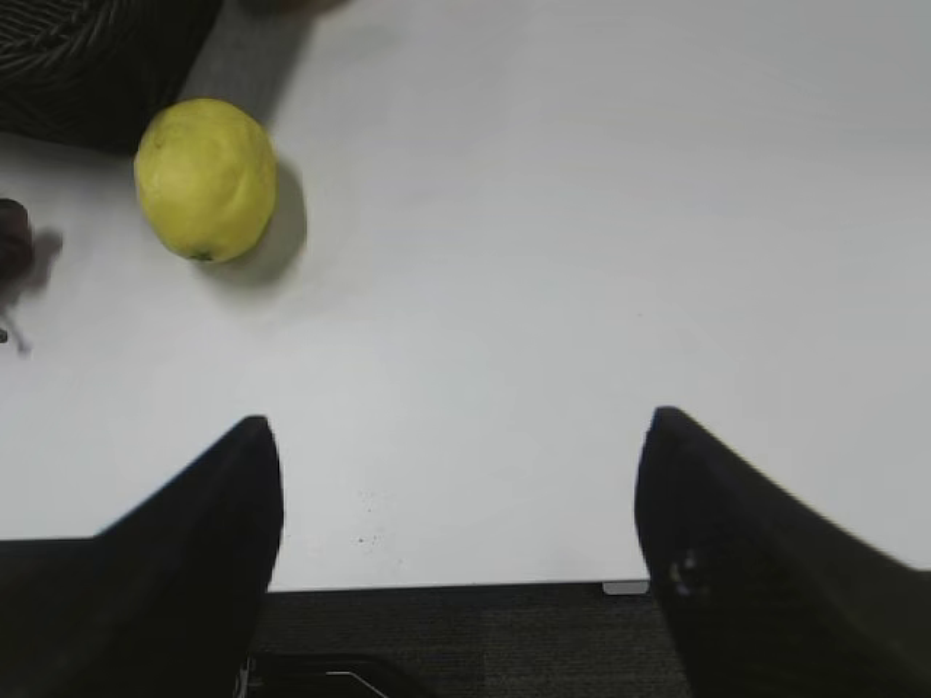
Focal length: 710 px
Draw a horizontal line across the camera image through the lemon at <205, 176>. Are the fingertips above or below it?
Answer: Below.
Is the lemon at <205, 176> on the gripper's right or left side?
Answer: Left.
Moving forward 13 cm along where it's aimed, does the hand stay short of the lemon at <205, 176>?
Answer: Yes.
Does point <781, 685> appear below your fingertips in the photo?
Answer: Yes.
